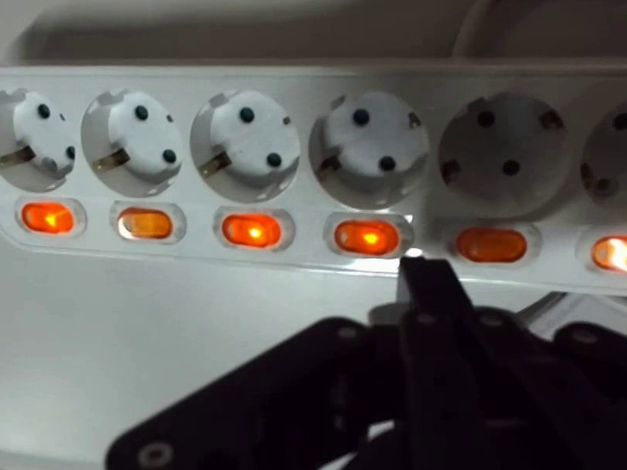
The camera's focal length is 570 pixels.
(1) From the camera, how far is the point at column 69, row 124, in meters?
Solution: The z-distance from the camera to the point at column 69, row 124 is 0.205 m.
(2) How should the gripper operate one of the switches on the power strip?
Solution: Press one end gently, avoiding the socket holes.
(3) Of the two, the point at column 52, row 140 and the dim orange switch at column 491, row 246, which one is farther back?
Solution: In terms of distance to the camera, between the point at column 52, row 140 and the dim orange switch at column 491, row 246 the larger belongs to the point at column 52, row 140.
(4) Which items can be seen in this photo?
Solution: The photo shows a white power strip with round sockets and orange switches, a pale surface beneath it, and a black gripper.
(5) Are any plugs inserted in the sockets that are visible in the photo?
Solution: No, the visible sockets are all empty.
(6) What's the camera depth reading for the point at column 181, row 174, in meters?
Solution: The depth of the point at column 181, row 174 is 0.201 m.
